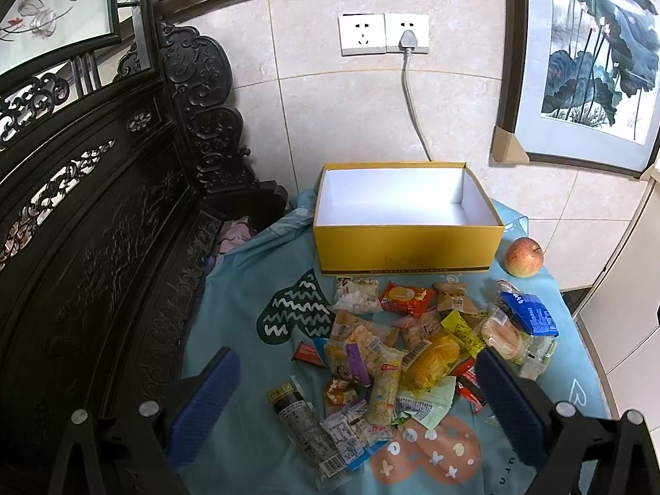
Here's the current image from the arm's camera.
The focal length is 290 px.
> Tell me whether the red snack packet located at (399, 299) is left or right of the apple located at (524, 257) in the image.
left
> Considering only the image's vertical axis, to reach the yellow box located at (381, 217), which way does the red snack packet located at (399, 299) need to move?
up
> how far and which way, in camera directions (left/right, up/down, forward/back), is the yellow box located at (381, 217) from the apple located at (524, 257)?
0.251 m to the left / 0.096 m up / 0.185 m forward
